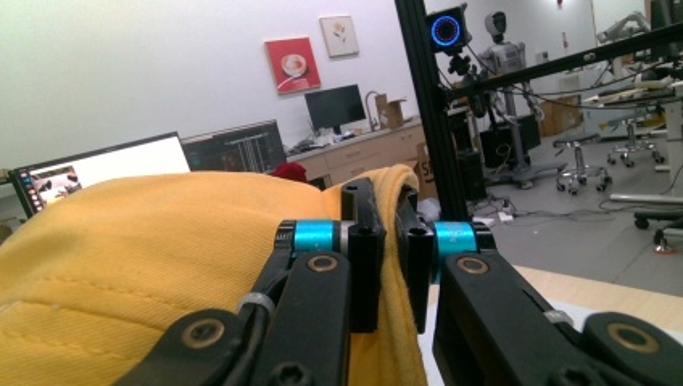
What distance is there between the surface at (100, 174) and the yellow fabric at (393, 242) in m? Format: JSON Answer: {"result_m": 1.7}
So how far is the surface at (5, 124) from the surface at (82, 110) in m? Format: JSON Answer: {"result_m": 0.4}
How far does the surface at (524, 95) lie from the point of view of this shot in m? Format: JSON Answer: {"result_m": 3.7}
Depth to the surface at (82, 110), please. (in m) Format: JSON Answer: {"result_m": 2.6}
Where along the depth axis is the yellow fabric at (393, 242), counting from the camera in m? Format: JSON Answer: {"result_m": 0.1}
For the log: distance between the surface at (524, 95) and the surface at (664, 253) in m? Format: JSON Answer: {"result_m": 2.5}
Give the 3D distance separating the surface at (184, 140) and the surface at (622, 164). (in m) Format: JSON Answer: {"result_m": 3.4}
